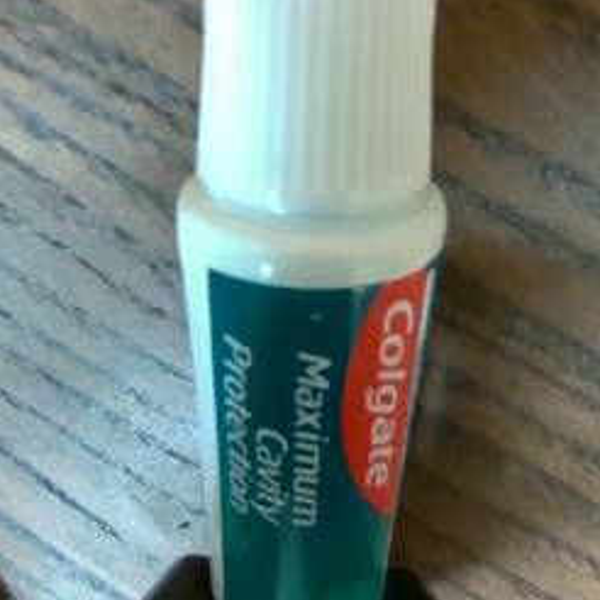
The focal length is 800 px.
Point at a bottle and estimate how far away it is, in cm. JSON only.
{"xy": [308, 208], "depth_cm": 5.9}
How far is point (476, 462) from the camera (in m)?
0.091
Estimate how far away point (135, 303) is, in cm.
8.6
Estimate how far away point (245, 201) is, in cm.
6.0
